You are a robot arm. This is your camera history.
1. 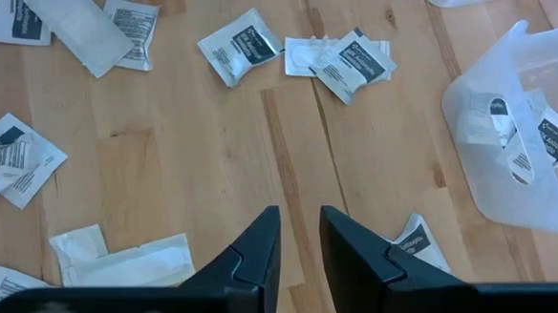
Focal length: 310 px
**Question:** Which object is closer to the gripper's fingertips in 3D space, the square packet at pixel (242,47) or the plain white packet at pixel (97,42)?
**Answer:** The square packet.

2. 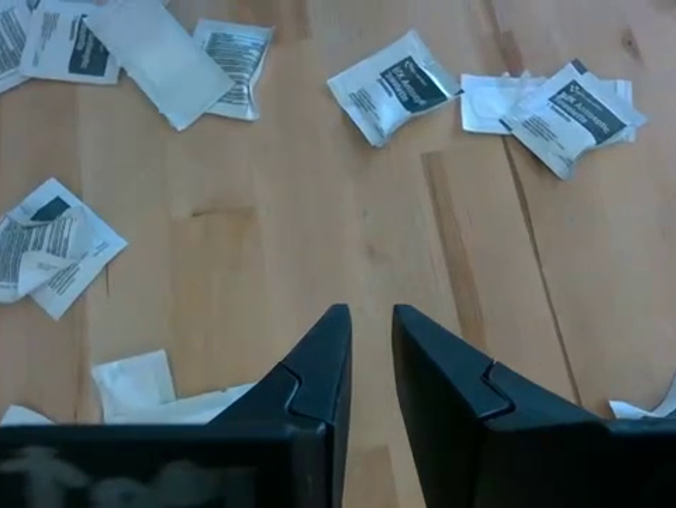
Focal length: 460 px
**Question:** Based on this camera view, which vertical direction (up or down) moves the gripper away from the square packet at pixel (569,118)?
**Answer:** Down.

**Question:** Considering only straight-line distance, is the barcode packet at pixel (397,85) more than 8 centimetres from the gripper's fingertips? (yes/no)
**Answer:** Yes.

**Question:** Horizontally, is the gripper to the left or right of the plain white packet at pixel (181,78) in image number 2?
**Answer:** Right.

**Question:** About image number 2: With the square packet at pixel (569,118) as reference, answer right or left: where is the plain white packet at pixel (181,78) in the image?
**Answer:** Left.

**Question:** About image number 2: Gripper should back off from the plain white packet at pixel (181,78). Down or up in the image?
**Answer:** Down.

